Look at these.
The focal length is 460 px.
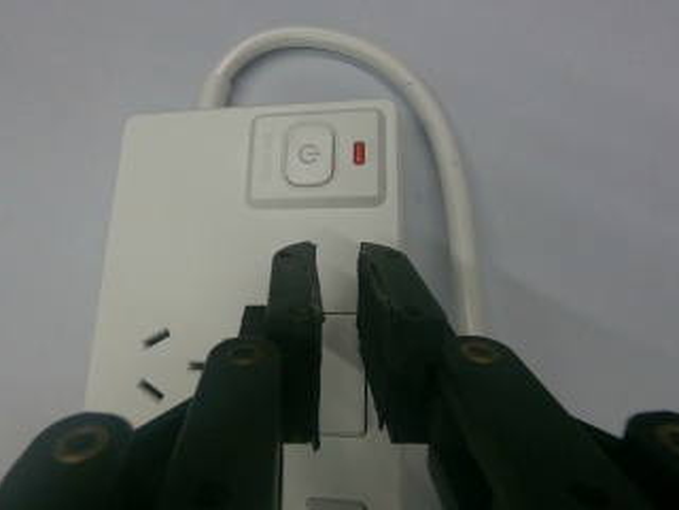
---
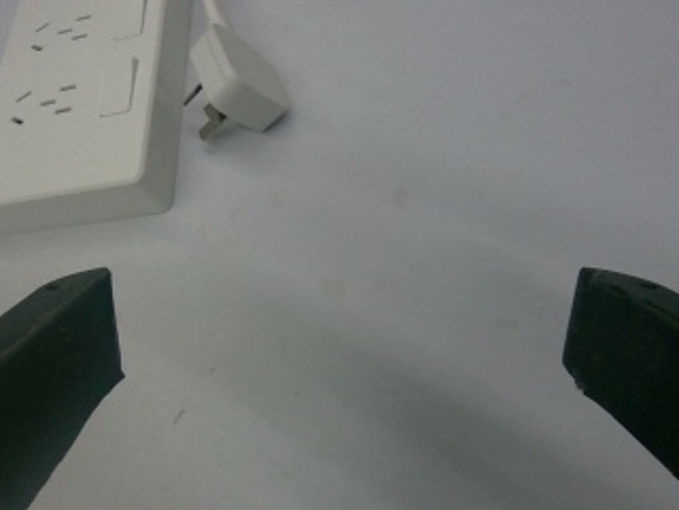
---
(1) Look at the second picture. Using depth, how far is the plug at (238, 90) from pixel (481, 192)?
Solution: 9.8 cm
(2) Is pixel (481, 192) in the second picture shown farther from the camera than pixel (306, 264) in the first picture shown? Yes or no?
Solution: Yes
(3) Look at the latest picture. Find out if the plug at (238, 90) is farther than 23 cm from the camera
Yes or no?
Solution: No
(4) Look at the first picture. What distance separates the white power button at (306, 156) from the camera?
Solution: 12.9 cm
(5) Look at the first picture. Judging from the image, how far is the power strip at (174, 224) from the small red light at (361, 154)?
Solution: 5.6 cm
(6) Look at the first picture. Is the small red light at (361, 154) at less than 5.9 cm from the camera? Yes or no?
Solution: No
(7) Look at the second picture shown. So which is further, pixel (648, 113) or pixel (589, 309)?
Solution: Pixel (648, 113)
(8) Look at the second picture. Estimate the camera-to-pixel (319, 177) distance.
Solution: 18.7 cm
